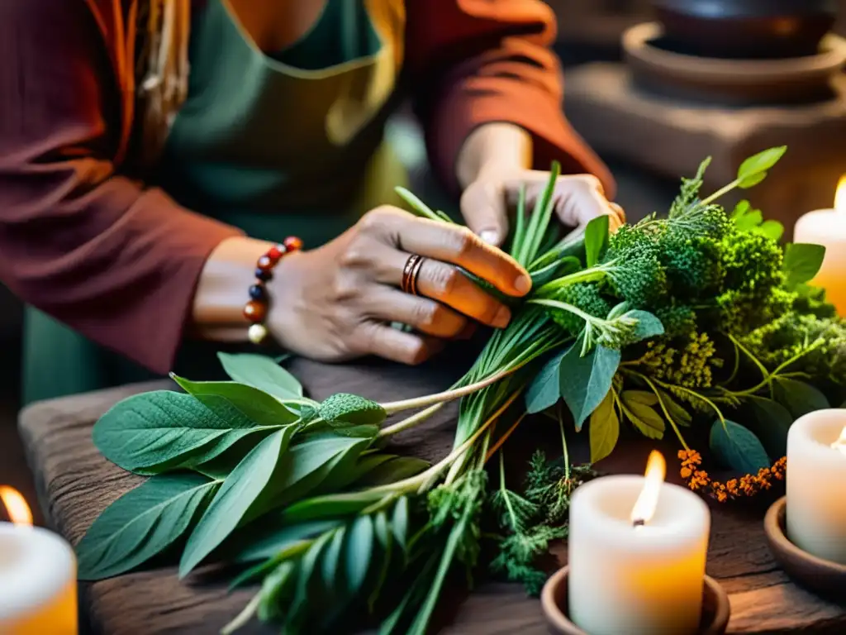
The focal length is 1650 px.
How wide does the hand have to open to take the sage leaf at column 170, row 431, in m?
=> Around 0.040m, I'd say.
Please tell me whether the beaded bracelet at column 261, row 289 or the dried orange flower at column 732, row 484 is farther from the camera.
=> That would be the beaded bracelet.
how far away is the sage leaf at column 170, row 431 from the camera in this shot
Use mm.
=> The depth is 845mm.
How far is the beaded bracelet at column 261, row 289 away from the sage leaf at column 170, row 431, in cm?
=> It comes to 18.2cm.
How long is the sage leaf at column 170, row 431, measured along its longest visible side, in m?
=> around 0.094m
